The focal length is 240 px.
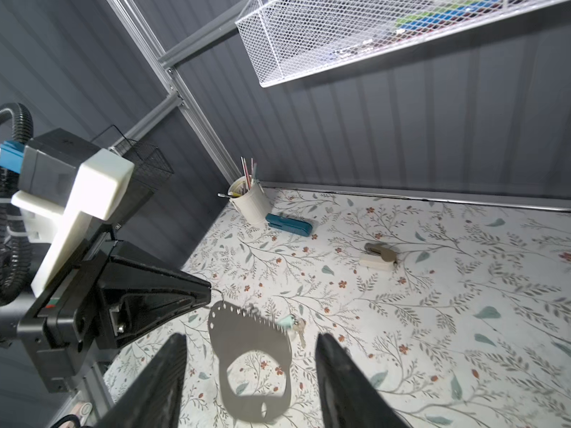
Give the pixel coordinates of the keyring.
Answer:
(252, 356)

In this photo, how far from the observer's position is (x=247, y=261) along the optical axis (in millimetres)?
672

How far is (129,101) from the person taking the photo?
63.4 centimetres

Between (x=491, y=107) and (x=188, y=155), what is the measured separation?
775 millimetres

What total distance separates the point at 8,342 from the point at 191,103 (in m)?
0.773

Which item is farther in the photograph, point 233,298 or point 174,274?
point 233,298

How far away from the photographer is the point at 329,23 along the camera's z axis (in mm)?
349

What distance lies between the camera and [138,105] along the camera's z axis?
65.6cm

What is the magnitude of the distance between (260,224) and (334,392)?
2.210 feet

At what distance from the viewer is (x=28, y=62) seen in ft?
1.494

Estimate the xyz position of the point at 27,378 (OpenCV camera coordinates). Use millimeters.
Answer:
(-647, 390, 523)

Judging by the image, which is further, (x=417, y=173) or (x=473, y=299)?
(x=417, y=173)

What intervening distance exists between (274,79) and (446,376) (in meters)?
0.507

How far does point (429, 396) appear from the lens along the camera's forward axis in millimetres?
378

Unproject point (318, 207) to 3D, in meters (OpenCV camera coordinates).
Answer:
(0.086, -0.018, 0.697)

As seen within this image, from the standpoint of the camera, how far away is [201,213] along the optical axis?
34.74 inches

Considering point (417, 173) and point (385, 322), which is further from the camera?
point (417, 173)

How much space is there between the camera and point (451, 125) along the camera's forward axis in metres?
0.488
